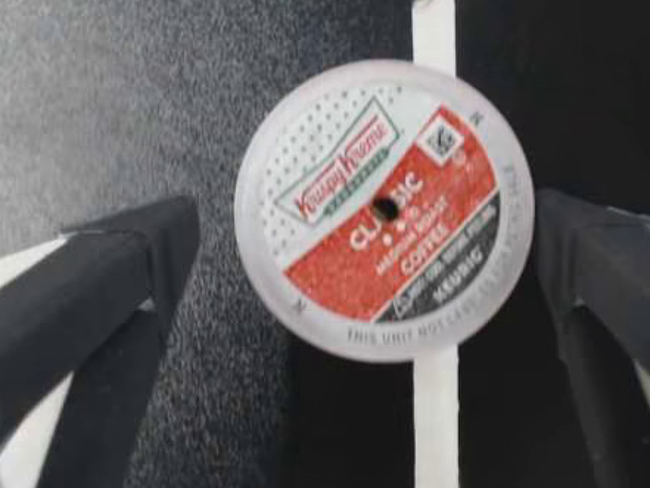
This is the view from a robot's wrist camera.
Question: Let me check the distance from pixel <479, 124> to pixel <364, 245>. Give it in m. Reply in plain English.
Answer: From pixel <479, 124> to pixel <364, 245> it is 0.027 meters.

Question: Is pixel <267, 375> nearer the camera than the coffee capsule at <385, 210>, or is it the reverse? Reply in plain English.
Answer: Looking at pixel <267, 375> and the coffee capsule at <385, 210>, what sits nearer the lens is the coffee capsule at <385, 210>.

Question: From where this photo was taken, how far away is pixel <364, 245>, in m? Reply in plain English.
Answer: The picture puts pixel <364, 245> at a depth of 0.154 meters.

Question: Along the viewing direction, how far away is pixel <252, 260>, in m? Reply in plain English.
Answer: In this image, the depth of pixel <252, 260> is roughly 0.155 meters.

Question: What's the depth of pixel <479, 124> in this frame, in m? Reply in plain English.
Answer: As far as I can tell, pixel <479, 124> is 0.153 meters from the camera.

